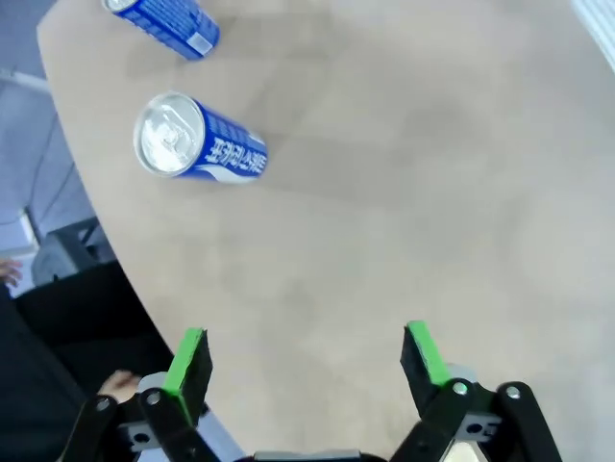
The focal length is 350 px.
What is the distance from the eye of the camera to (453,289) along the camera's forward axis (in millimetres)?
301

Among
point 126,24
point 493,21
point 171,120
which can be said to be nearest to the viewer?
point 171,120

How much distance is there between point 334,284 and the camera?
0.320m

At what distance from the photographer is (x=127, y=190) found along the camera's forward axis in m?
0.352

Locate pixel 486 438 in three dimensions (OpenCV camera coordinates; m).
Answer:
(0.057, 0.063, 0.086)

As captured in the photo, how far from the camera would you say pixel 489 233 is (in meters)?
0.289

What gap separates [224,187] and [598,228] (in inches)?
15.13

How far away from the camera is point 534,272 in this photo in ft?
0.931

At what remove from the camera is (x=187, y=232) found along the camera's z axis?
13.49 inches

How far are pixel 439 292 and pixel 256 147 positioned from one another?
0.684 ft

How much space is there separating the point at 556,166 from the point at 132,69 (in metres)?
0.467

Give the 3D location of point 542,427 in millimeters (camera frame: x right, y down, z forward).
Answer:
(64, 51, 68)

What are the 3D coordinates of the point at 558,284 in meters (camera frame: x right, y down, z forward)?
(0.250, 0.046, 0.279)

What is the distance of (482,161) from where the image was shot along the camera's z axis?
0.284 meters

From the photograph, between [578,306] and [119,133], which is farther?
[119,133]

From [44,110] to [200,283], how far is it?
178.8 cm

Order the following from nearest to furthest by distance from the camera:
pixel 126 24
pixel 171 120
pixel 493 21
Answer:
pixel 171 120, pixel 493 21, pixel 126 24

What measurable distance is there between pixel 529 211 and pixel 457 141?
0.315ft

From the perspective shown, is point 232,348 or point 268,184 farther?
point 232,348

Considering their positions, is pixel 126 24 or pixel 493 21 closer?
pixel 493 21

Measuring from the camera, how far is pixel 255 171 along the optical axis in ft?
0.995

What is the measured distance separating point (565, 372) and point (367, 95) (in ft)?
1.173

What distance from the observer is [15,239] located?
1.497 metres
